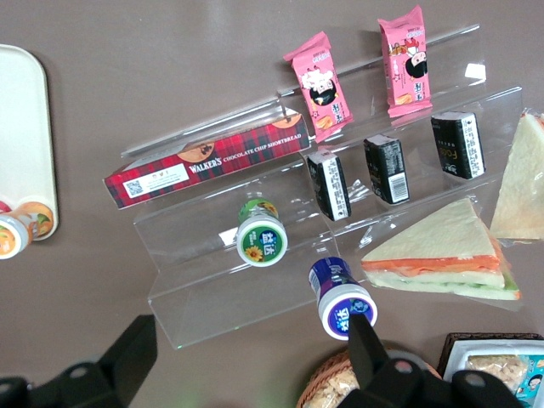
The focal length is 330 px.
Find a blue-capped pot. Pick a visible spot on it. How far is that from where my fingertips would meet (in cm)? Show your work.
Where the fingertips would meet: at (255, 317), depth ~ 15.5 cm
Blue-capped pot: at (342, 301), depth ~ 30.6 cm
Forward = object depth - fingertip depth = 30.6 - 15.5 = 15.1 cm
Right of the fingertips ~ 7.2 cm
Down from the fingertips ~ 3.8 cm
Distance = sqrt(forward**2 + right**2 + down**2) = sqrt(15.1**2 + 7.2**2 + 3.8**2) = 17.2 cm
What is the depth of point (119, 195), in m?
0.37
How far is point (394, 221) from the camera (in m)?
0.38
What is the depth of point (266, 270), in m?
0.39
